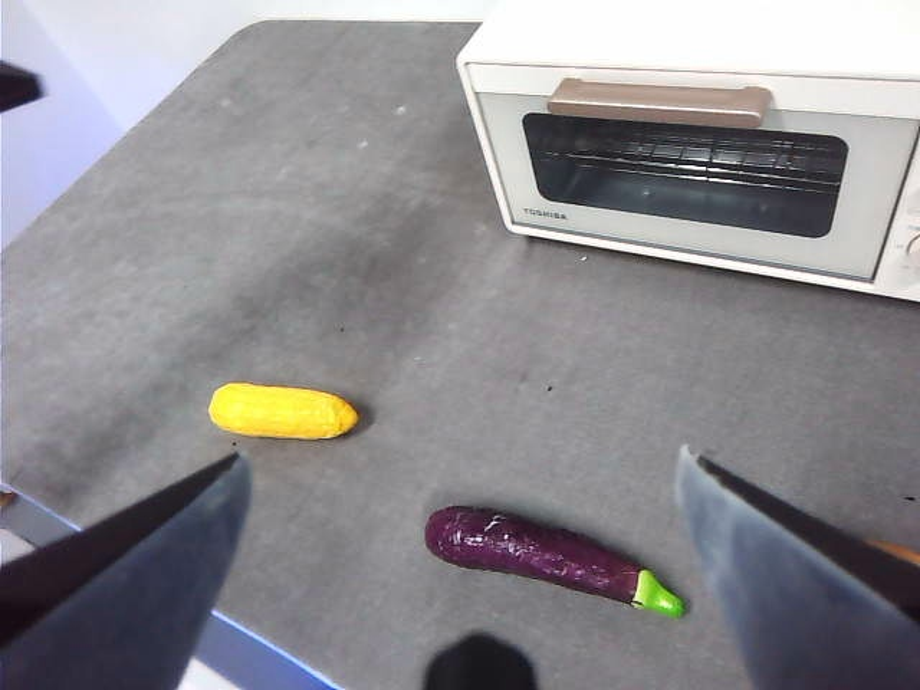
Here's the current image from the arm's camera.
The side offset from the fingertips to the corn at <245, 408> works out to 18.4 cm left.
Projected onto the approach axis, the distance from the fingertips to the eggplant at <470, 538> comes to 23.0 cm.
Moving straight along its axis, the tool tip reaches the level of the corn at <245, 408> after 36.1 cm.
